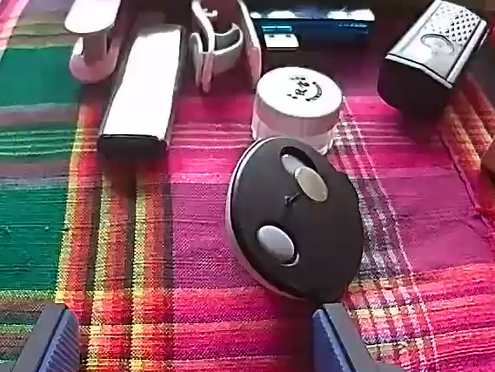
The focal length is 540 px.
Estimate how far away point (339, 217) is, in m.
0.129
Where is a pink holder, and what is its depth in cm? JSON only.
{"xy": [97, 31], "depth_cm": 17.6}
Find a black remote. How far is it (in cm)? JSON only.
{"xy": [434, 52], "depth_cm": 17.2}
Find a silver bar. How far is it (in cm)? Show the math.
Pixel: (139, 92)
Opposite edges: (116, 84), (174, 97)
Size in the image = √((174 - 116)² + (97 - 84)²) = 59 px
Physical size ≈ 2.0 cm
Distance from the camera = focal length × physical size / size in the image = 540 × 2.0 / 59 = 18.3 cm
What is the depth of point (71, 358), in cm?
11.1
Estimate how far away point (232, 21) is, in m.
0.201
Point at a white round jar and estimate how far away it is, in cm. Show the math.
Pixel: (297, 104)
Opposite edges: (253, 98), (340, 115)
Size in the image = √((340 - 253)² + (115 - 98)²) = 89 px
Physical size ≈ 2.7 cm
Distance from the camera = focal length × physical size / size in the image = 540 × 2.7 / 89 = 16.4 cm
